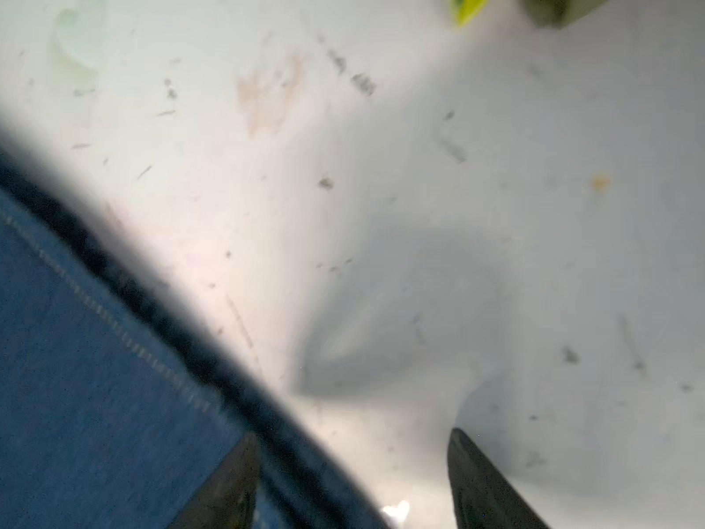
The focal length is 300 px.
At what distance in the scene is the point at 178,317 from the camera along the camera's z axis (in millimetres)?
121

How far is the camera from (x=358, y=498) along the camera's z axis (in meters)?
0.104

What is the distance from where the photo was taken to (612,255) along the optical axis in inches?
3.32

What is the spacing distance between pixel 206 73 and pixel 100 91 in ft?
0.187

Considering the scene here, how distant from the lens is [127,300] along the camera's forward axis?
12.6cm

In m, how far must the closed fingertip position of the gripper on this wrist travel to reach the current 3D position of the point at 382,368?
0.024

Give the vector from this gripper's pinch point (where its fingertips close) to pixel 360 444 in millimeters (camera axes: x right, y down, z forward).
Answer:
(5, 7, 10)

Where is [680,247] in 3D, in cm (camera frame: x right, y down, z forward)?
(8.6, -0.4, 8.0)

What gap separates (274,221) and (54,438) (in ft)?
0.449

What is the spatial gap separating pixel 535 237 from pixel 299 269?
0.076 m

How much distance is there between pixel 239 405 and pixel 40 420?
0.098 metres

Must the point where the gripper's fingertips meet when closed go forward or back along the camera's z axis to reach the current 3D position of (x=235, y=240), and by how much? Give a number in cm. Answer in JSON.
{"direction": "forward", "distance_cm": 2.0}

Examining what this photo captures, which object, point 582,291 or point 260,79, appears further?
point 260,79

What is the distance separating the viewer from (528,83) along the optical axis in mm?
88

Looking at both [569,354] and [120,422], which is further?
[120,422]

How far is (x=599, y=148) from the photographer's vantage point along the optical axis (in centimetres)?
8.4

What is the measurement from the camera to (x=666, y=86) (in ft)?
0.264

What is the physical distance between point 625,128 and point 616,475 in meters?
0.090

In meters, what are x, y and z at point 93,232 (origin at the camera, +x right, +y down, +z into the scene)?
(-0.118, -0.013, 0.131)

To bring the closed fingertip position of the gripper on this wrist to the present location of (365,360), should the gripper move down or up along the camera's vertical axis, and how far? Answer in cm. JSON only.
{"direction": "up", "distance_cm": 2.2}

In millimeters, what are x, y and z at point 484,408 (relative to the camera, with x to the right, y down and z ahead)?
(41, 42, 93)

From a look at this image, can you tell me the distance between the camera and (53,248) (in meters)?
0.132

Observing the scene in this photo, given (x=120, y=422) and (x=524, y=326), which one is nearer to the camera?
(x=524, y=326)

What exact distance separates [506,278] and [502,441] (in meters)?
0.047

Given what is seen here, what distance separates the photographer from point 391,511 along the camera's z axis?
10.2 cm
